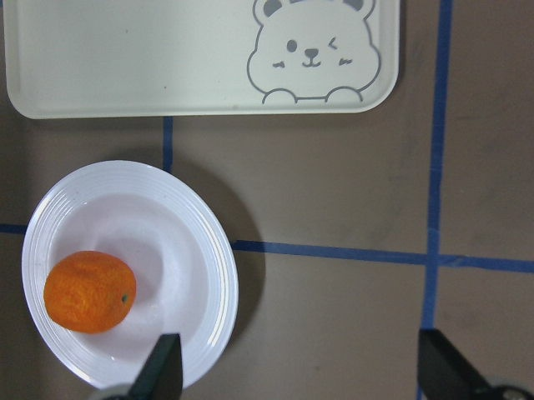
If the gripper were moved 230 mm forward, would its fingertips stop short of the orange @ (89, 287)? (Y/N) N
To head to the plate @ (128, 210), should the orange @ (89, 287) move down or up in the image? Up
Would the gripper need to travel left to come in line with the plate @ (128, 210), which stays still? (Y/N) Y
After the gripper moves 500 mm in its pointing direction, are the fingertips short of the point level with the plate @ (128, 210)? (Y/N) N
Could you check whether the gripper is right or left of the orange @ (89, 287) in this image? Right
